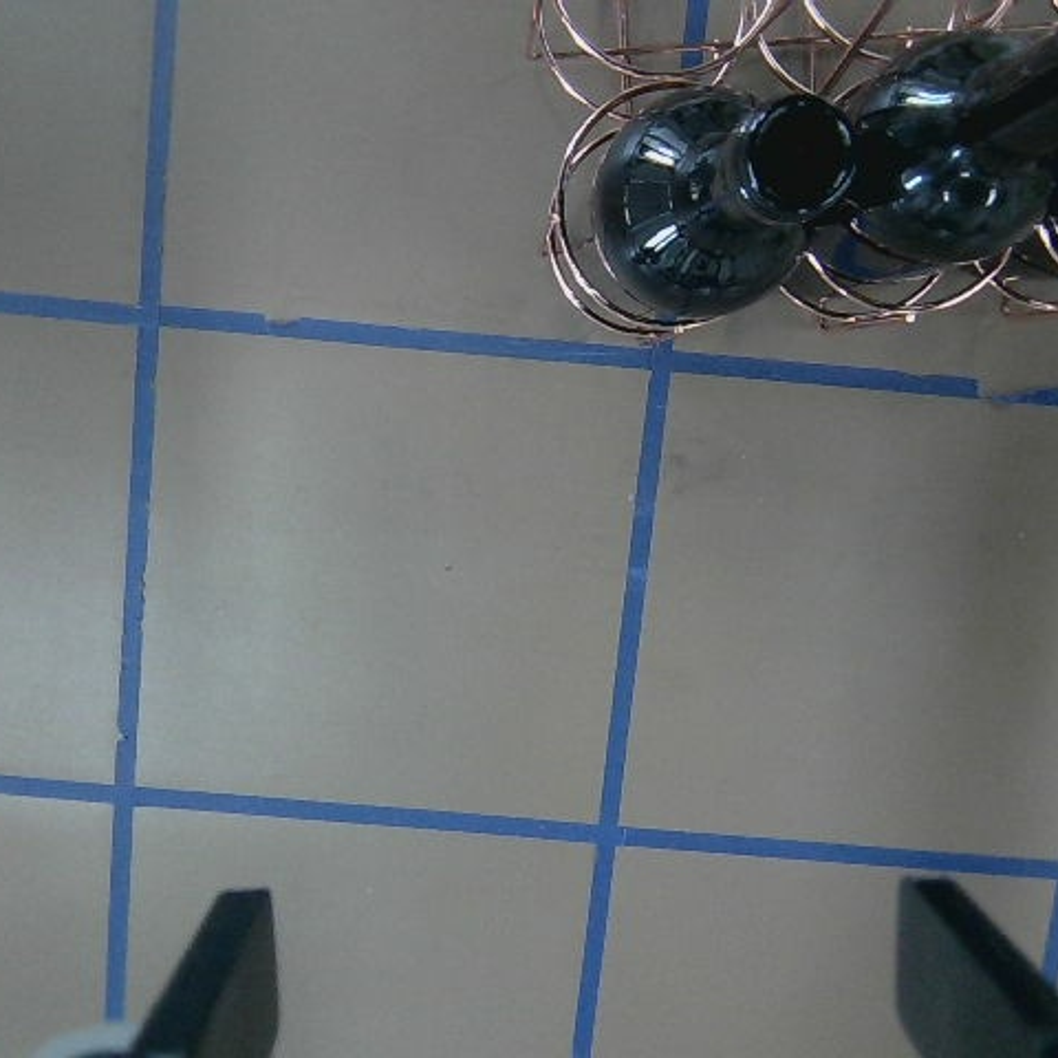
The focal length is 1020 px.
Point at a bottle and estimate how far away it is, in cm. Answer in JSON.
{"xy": [715, 181], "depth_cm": 25.4}
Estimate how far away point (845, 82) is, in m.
0.466
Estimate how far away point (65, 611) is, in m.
0.497
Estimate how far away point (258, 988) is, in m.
0.135
